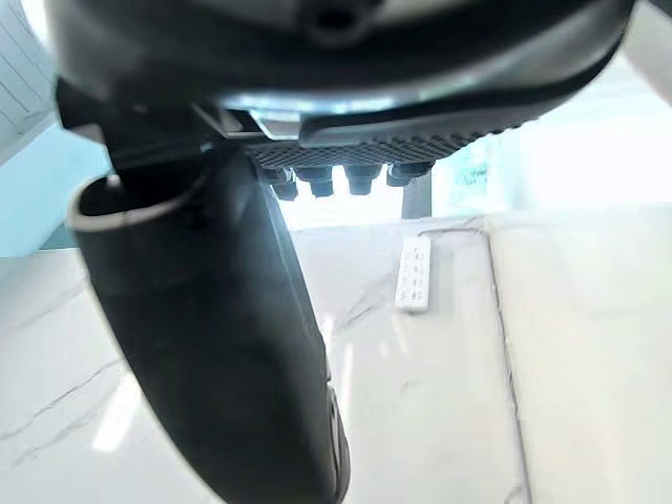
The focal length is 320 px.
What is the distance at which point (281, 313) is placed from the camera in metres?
0.063

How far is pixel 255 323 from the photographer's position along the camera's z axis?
5.8 centimetres

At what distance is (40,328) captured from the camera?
1.002 meters

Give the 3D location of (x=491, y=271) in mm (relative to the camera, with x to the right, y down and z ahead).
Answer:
(345, 33, 726)

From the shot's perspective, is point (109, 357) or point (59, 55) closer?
point (59, 55)

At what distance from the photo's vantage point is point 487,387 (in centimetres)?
58.2

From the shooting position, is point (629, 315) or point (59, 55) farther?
point (629, 315)

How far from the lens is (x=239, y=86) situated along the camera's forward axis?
48 millimetres

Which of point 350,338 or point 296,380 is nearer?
point 296,380

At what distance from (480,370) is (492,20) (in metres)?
0.659

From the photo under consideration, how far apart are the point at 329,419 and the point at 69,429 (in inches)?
39.49

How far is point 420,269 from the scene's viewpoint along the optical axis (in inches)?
29.71

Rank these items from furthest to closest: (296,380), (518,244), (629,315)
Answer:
(518,244), (629,315), (296,380)

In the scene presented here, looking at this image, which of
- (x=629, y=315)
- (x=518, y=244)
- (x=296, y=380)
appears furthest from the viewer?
(x=518, y=244)

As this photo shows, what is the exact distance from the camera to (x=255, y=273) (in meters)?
0.058

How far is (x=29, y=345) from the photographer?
3.161 feet

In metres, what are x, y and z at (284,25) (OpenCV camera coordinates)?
(-0.007, -0.030, 0.042)

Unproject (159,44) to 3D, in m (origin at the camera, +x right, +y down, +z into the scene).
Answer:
(-0.024, -0.028, 0.042)

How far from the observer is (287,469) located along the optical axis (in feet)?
0.232

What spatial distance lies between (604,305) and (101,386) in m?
1.160

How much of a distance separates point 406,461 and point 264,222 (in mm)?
618

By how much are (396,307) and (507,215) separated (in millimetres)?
392
